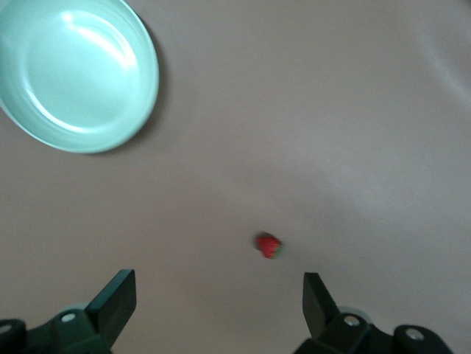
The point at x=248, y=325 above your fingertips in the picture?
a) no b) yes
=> a) no
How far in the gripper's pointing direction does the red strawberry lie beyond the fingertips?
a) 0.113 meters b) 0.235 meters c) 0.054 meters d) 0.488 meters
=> b) 0.235 meters
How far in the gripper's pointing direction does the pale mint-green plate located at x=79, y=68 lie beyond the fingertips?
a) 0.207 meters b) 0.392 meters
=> a) 0.207 meters
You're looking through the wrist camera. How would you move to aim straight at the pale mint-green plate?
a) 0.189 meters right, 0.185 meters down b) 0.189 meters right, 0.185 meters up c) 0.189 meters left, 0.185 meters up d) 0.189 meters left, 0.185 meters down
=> c) 0.189 meters left, 0.185 meters up
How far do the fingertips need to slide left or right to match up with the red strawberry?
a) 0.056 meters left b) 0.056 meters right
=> b) 0.056 meters right
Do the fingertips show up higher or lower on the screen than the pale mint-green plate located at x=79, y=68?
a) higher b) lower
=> b) lower
